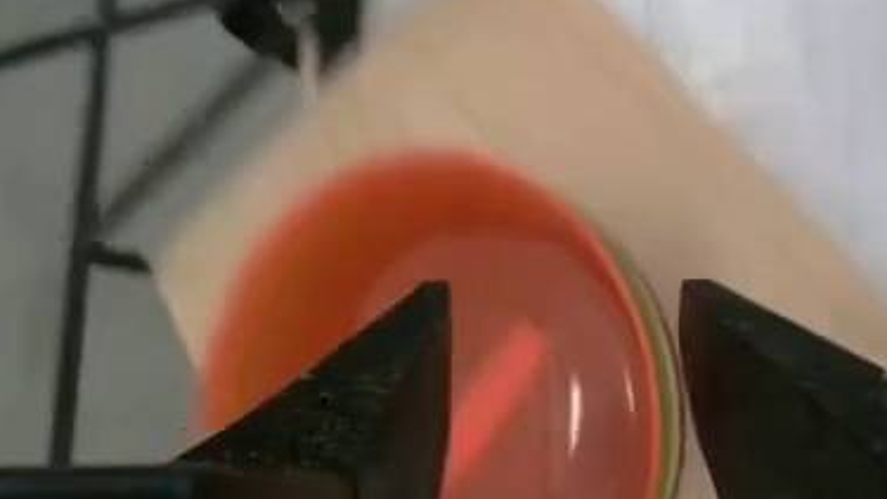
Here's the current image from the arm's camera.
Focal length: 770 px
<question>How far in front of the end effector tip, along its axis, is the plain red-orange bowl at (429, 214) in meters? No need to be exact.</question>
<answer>0.10 m.</answer>
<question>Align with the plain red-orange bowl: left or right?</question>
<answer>Left.</answer>
